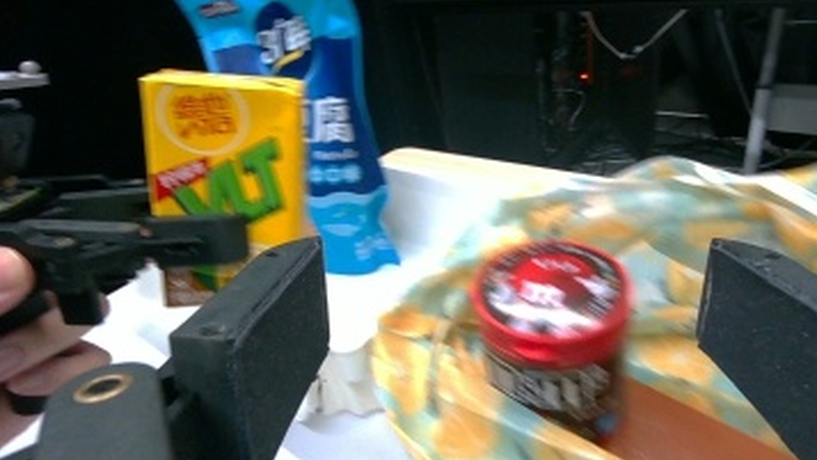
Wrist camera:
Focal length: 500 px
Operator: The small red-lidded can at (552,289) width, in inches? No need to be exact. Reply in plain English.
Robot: The true width of the small red-lidded can at (552,289) is 2 in.
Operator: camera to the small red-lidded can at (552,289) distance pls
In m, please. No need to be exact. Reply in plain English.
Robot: The z-distance from the camera to the small red-lidded can at (552,289) is 0.20 m.
